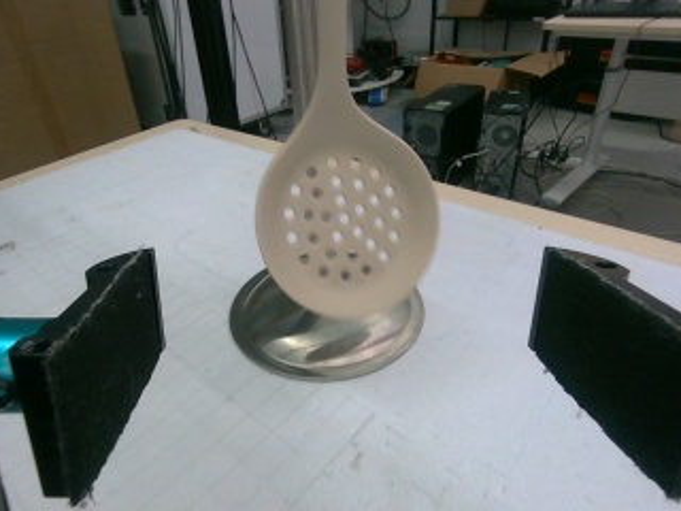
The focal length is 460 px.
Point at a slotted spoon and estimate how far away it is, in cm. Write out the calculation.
Position in the image: (345, 196)
Opposite edges: (287, 143), (433, 189)
Apparent size = √((433 − 287)² + (189 − 143)²) = 153 px
Actual size ≈ 8.6 cm
Depth = focal length × actual size ÷ apparent size = 460 × 8.6 ÷ 153 = 25.9 cm
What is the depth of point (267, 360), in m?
0.312
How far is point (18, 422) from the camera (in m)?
0.292
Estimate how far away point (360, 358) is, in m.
0.302
